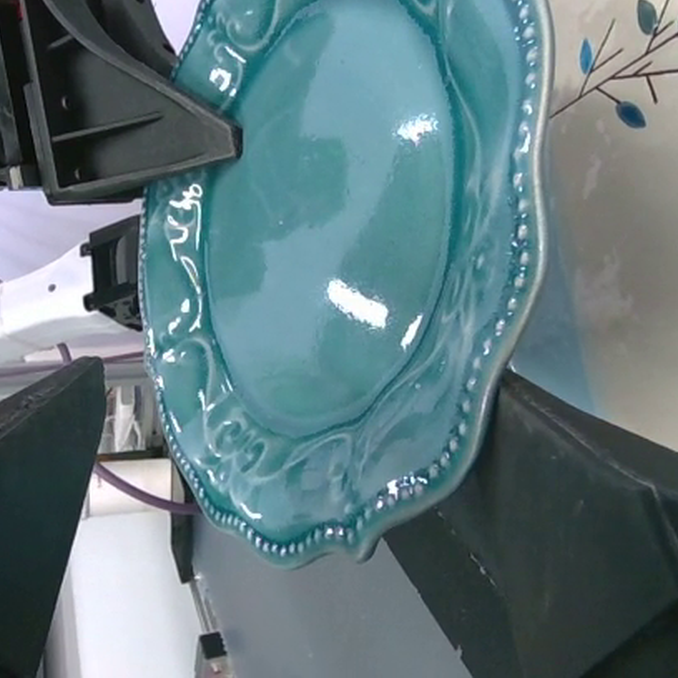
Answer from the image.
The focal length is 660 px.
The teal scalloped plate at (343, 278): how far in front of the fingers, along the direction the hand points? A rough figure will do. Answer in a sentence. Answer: In the gripper's forward direction, the gap from the tips to the teal scalloped plate measures 5 cm.
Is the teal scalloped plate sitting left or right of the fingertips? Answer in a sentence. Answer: To center on the teal scalloped plate, the arm must translate right.
